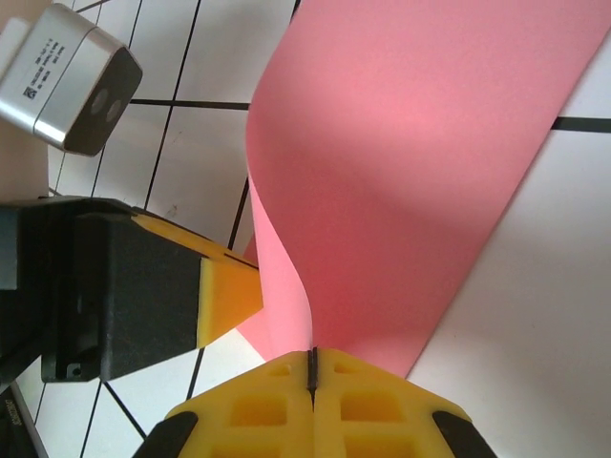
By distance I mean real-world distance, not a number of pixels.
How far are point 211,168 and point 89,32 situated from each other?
0.320 feet

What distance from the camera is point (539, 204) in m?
0.11

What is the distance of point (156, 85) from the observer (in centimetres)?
27.6

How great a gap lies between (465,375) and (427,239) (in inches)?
1.73

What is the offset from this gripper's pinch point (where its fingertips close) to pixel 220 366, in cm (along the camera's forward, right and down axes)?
(9.5, -4.5, 3.3)

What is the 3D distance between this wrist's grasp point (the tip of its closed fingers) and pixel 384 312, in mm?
49

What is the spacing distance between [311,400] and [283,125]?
5.46 inches

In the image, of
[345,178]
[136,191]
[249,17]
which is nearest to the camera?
[345,178]

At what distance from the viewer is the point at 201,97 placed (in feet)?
0.76

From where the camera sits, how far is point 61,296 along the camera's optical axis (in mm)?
131

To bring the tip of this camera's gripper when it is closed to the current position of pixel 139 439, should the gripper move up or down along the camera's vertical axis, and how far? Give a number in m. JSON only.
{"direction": "down", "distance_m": 0.090}

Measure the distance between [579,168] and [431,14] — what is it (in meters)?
0.08

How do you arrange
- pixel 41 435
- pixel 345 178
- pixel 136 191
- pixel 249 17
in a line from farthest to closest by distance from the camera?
pixel 41 435
pixel 136 191
pixel 249 17
pixel 345 178

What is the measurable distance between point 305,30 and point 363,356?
0.492 feet

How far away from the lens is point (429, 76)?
0.445 ft

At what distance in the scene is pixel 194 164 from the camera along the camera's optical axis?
0.23 metres

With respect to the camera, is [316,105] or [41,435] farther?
[41,435]

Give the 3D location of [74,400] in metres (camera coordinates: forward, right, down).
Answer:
(0.294, -0.181, 0.132)

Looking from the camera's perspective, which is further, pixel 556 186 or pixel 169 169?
pixel 169 169

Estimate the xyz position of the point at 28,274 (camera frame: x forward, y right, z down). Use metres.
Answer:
(0.112, -0.083, 0.012)

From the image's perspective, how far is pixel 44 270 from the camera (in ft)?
0.40

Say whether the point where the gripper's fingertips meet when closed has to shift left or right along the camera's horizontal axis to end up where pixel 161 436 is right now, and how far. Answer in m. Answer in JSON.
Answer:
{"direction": "left", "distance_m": 0.024}

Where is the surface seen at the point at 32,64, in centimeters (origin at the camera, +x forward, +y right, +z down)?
(12.1, -8.8, -5.5)

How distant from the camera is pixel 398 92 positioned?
0.14m

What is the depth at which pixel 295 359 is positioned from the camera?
0.08m

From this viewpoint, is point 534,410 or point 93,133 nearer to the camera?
point 534,410

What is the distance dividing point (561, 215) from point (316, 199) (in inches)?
3.42
